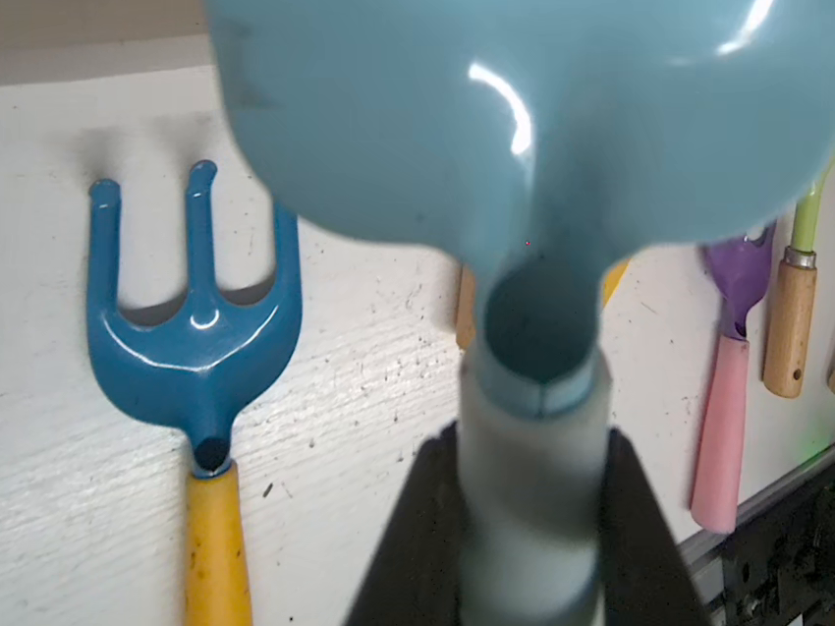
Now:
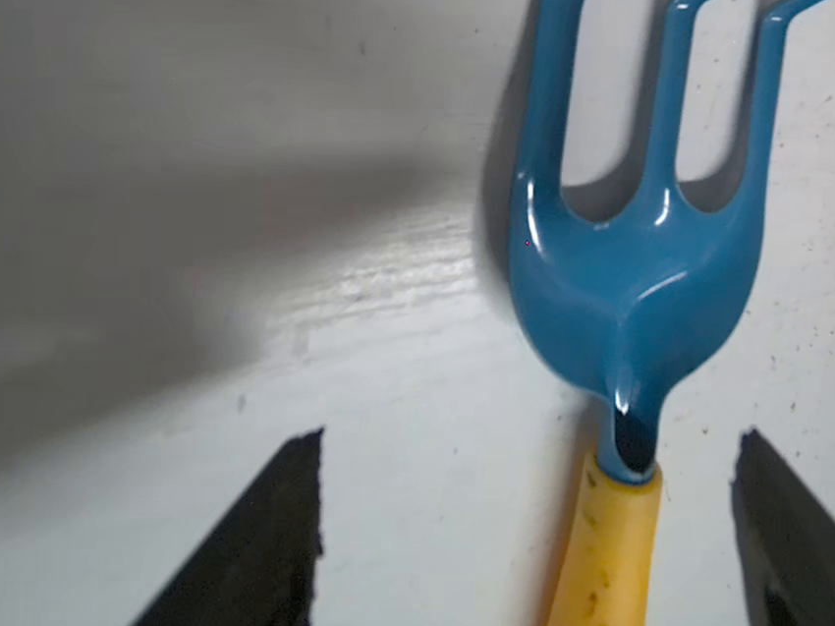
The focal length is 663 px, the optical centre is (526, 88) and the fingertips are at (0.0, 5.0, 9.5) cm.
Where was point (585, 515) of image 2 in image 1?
[187, 506]
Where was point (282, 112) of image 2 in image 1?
out of view
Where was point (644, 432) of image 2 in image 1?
[220, 446]
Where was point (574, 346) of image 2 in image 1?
[155, 402]
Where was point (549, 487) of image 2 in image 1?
[174, 496]
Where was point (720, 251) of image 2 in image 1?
[268, 325]
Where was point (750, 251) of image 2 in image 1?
[292, 321]
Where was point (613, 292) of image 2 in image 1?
[189, 365]
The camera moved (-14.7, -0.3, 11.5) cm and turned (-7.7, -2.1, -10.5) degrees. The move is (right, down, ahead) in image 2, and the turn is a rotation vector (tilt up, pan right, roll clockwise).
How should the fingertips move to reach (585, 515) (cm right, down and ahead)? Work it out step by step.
In image 1: (187, 506)
Lens distortion: small
With the camera's turn undone = (187, 506) rotated by (7.7, 2.1, 10.5) degrees = (181, 326)
Shift in x = 181 - 585 = -404 px
Pixels from centre = 181 - 526 = -345 px
Depth = (focal length · move right - pixels from centre · move ahead) / shift = (663 · (-14.7) - (-345) · 11.5) / (-404) = (-9746.1 - (-3967.5)) / (-404) = -5778.6 / (-404) = 14.3 cm
Right of the camera ≈ 1.3 cm
Down from the camera ≈ 8.7 cm
From the fingertips = (right, down, depth) - fingertips = (1.3, 8.7, 14.3) - (0.0, 5.0, 9.5) = (1.3, 3.7, 4.8) cm
If I closed now, would that point be between the fingertips? no
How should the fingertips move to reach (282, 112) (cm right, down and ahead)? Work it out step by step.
In image 1: out of view, so can't triangulate
Depth by eye ≈ 10.3 cm
Right of the camera = (x - centre x) · depth / focal length = (282 - 526) · 10.3 / 663 = -3.8 cm
Down from the camera = (y - centre y) · depth / focal length = (112 - 88) · 10.3 / 663 = 0.4 cm
From the fingertips = (right, down, depth) - fingertips = (-3.8, 0.4, 10.3) - (0.0, 5.0, 9.5) = (-3.8, -4.6, 0.8) cm
If I closed now, would that point be between the fingertips? no
